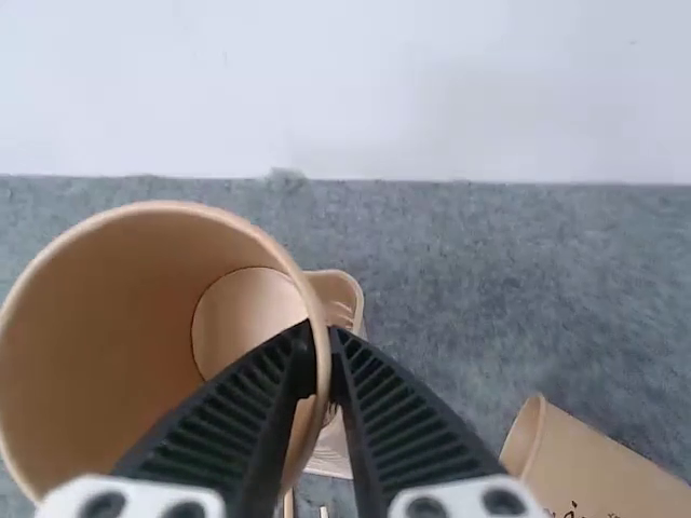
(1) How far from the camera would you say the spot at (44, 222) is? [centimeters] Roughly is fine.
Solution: About 49 centimeters from the camera.
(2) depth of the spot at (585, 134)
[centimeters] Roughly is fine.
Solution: Close to 38 centimeters.
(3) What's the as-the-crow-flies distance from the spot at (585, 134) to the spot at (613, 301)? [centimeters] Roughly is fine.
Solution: Straight line: 13 centimeters.
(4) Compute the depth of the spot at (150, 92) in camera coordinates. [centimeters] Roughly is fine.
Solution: Roughly 43 centimeters.
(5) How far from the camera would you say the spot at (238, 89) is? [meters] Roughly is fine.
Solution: Somewhere near 0.40 meters.
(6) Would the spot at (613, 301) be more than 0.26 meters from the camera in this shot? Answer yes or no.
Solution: Yes
